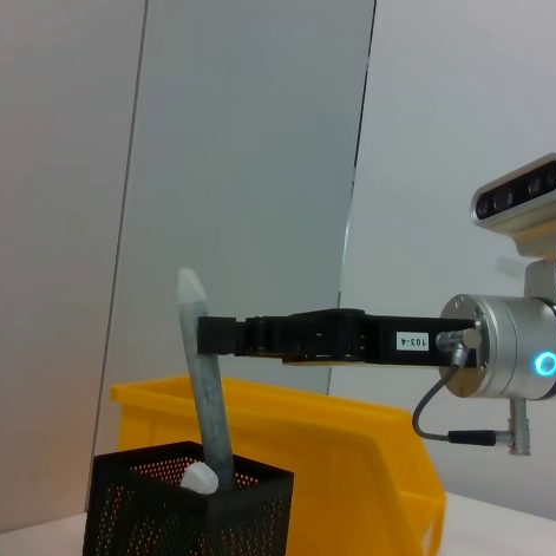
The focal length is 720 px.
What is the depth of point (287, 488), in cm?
35.7
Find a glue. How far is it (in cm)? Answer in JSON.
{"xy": [202, 477], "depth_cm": 31.0}
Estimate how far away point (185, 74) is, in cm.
65.7
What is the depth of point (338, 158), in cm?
91.3
